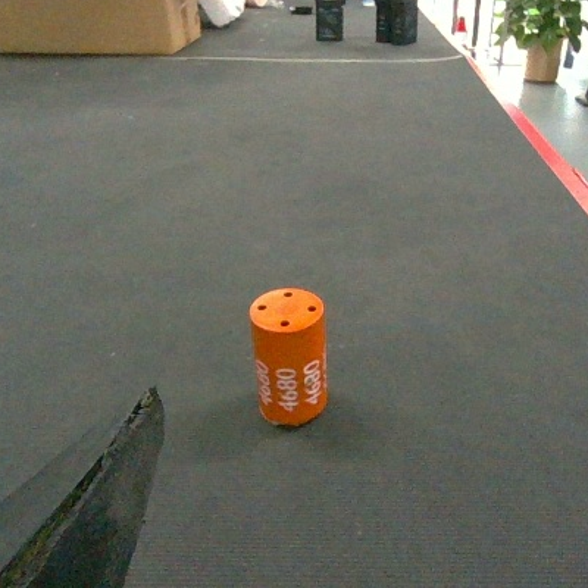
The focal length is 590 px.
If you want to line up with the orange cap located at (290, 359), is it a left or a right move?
left
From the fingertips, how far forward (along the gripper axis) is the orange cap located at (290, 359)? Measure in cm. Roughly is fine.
19 cm
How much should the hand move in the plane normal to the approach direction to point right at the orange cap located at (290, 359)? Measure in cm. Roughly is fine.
left 5 cm, then down 16 cm
